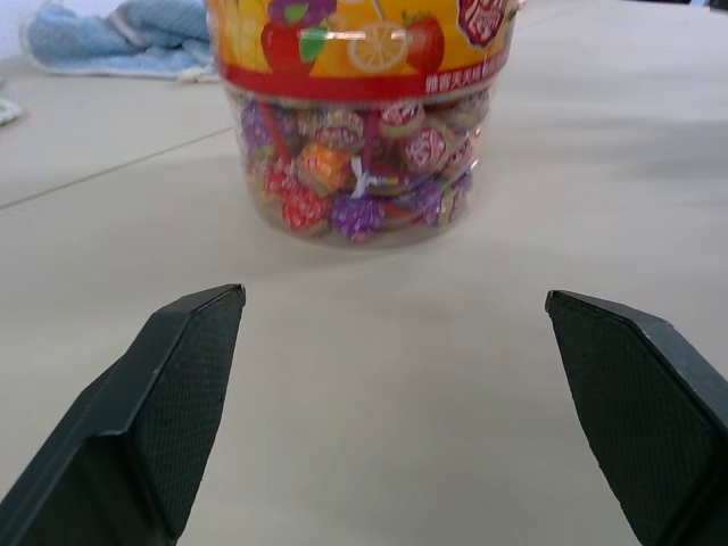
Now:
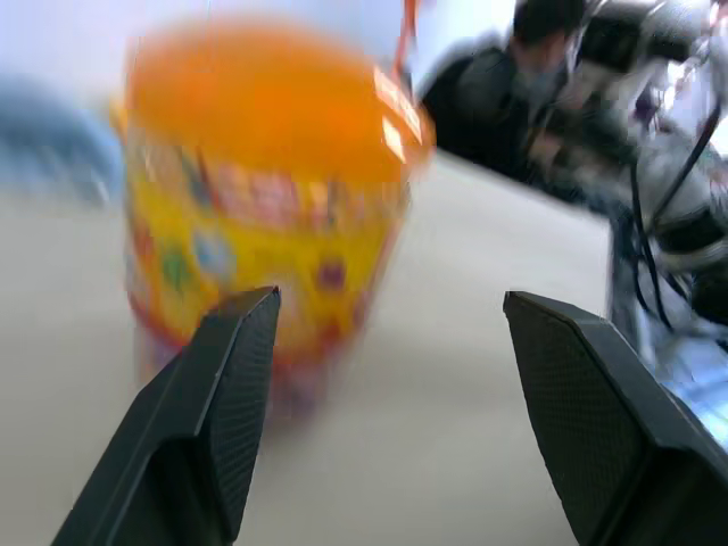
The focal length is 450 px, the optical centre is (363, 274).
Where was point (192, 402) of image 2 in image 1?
on the gripper
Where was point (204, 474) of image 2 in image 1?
on the gripper
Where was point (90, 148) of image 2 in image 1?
hidden
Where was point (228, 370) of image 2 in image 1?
on the gripper
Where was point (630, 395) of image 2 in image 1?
on the gripper
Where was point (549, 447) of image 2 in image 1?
on the gripper
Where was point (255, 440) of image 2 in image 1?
on the gripper
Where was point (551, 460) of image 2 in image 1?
on the gripper
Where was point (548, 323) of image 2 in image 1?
on the gripper
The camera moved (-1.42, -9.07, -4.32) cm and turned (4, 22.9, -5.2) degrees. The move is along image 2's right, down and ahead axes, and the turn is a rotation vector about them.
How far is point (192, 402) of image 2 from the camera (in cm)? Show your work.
Match in image 1: it moves with the camera, so can't triangulate
Estimated depth ≈ 6.1 cm
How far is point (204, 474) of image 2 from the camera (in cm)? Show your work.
Match in image 1: it moves with the camera, so can't triangulate
Estimated depth ≈ 6.1 cm
